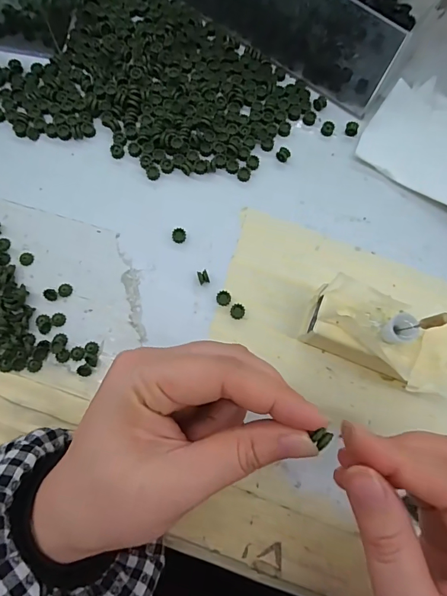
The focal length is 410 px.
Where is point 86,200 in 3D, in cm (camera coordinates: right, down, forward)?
(-8.9, -6.3, 26.6)

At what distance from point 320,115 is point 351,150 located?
3.3 centimetres

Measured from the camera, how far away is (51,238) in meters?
0.260

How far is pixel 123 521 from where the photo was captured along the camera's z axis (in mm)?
159

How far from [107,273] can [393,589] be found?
20.9cm

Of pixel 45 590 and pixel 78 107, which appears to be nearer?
pixel 45 590

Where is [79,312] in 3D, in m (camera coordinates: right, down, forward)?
(-0.087, 0.009, 0.249)

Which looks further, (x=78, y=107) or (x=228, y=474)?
(x=78, y=107)

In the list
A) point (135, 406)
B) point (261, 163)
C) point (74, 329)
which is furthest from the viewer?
point (261, 163)

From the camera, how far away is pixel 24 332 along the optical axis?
0.240 metres

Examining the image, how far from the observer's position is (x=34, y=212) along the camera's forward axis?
0.862 feet

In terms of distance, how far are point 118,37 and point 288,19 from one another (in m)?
0.119

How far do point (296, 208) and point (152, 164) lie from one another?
0.326 feet

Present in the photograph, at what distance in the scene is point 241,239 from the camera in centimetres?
26.2

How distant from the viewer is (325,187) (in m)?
0.274

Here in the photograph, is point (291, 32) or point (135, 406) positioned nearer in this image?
point (135, 406)

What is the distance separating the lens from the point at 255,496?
22.6cm

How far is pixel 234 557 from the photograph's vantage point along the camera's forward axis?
0.717 feet

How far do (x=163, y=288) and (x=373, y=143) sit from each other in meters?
0.170

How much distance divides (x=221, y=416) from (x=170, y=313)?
0.279 ft

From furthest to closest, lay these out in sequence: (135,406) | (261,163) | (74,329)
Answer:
(261,163), (74,329), (135,406)

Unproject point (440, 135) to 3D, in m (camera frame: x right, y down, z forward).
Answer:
(0.143, -0.107, 0.270)

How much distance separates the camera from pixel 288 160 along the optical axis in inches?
10.86
